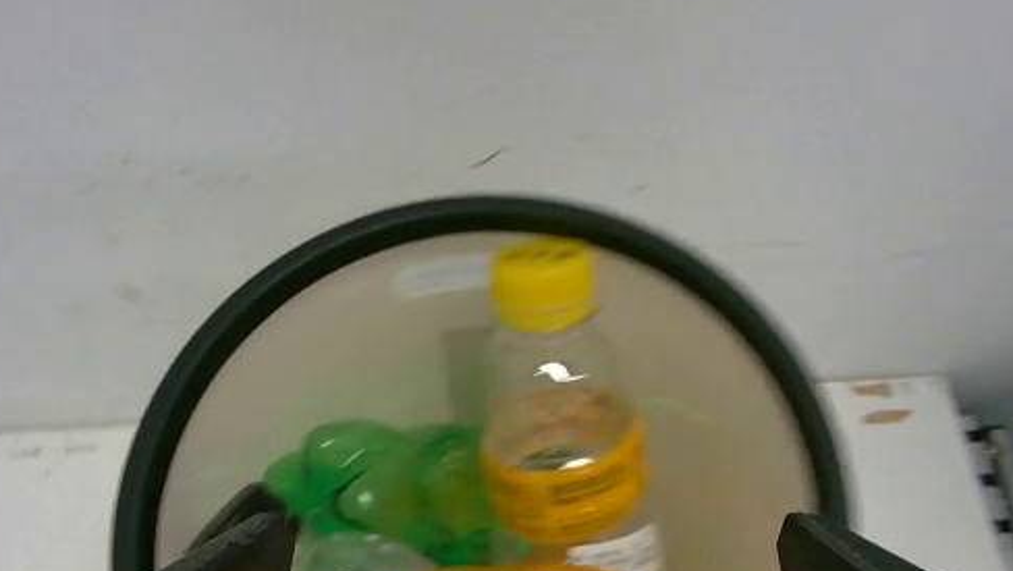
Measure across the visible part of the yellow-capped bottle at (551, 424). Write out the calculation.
Real size: about 5.2 cm
Edges: (484, 434), (638, 412)
Apparent size = sqrt((638 - 484)^2 + (434 - 412)^2) = 156 px
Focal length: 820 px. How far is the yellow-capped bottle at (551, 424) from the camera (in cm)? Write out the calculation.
Depth = focal length * real size / apparent size = 820 * 5.2 / 156 = 27.3 cm
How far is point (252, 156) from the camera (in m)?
0.30
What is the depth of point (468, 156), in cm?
31.4
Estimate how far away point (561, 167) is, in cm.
32.2
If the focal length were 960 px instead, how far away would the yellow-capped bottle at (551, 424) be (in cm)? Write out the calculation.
Depth = focal length * real size / apparent size = 960 * 5.2 / 156 = 32.0 cm
